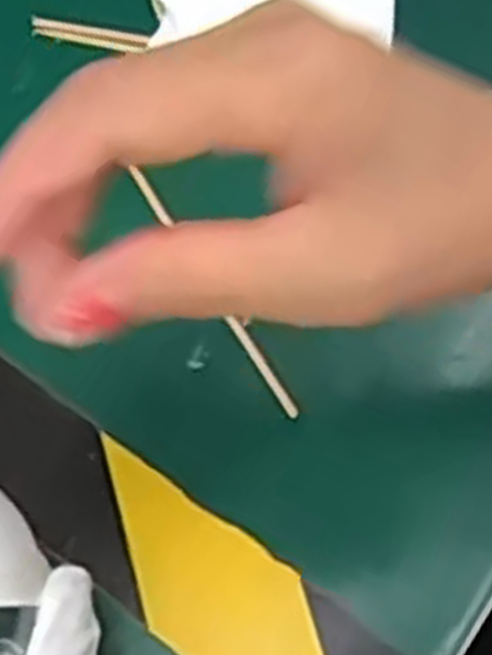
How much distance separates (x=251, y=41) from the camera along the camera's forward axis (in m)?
0.193

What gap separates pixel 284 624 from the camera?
13.25 inches

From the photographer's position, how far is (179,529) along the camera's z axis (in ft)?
1.143

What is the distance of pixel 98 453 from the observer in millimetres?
355

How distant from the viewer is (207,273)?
20.6cm

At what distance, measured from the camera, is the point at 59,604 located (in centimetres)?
29.4

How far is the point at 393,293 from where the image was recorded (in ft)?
0.693

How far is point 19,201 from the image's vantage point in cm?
19.7

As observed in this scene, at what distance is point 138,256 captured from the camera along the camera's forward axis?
20.8 centimetres
